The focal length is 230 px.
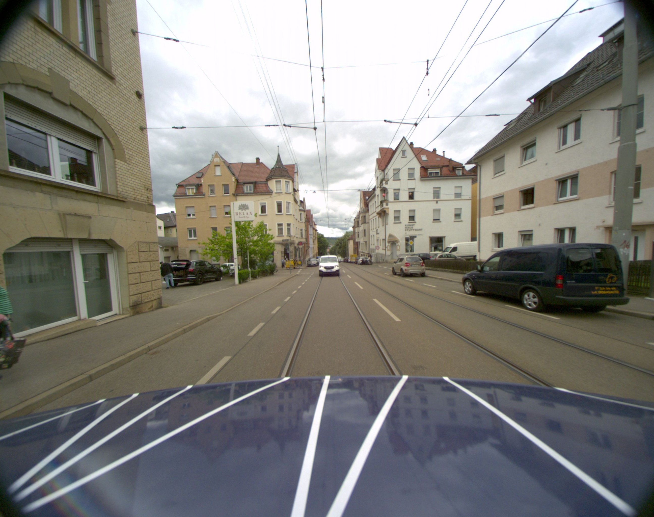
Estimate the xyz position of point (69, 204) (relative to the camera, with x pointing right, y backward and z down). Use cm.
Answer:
(-566, -501, -123)

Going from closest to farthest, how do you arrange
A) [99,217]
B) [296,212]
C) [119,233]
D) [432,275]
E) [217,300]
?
[99,217], [119,233], [217,300], [432,275], [296,212]

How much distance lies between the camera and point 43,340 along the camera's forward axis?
15.4ft

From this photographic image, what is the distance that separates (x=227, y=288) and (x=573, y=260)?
47.9 ft

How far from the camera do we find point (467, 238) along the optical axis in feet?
112

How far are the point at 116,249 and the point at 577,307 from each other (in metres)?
11.3

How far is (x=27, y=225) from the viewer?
4320mm

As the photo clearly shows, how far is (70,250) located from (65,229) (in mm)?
722

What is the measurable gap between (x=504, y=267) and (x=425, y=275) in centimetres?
982

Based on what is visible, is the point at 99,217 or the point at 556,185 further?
the point at 556,185

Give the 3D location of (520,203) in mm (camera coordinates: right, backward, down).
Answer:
(13262, -15822, -3953)

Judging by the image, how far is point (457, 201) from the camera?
33.9 meters

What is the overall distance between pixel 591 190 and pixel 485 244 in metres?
8.26

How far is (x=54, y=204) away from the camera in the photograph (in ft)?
15.6

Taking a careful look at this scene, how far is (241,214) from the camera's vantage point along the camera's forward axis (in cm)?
1431

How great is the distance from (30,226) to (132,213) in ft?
7.90

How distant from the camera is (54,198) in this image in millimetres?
4754

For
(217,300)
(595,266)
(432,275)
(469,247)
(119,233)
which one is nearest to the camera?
(595,266)

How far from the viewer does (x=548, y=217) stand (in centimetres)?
1378

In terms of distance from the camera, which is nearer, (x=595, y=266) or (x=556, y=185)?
(x=595, y=266)

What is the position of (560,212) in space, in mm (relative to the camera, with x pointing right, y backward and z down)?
(13224, -13102, -2777)

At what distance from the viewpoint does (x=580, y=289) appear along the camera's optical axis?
5.21 meters

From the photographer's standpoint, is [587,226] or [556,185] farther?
[556,185]
